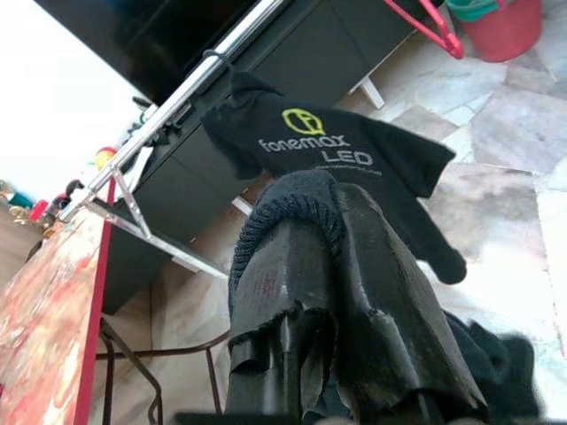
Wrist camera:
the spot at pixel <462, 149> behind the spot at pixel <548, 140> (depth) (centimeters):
16.8
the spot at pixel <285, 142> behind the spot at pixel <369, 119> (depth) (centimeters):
10.4
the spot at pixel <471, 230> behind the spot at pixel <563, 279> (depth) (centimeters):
18.9
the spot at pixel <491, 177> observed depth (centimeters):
105.2
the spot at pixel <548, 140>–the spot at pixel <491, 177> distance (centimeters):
17.5
